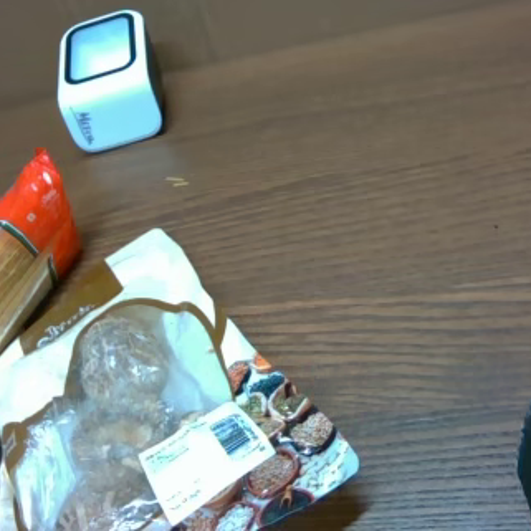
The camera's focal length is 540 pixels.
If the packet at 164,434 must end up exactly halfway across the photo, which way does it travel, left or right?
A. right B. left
A

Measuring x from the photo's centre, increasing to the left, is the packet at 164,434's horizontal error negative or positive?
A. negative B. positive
B

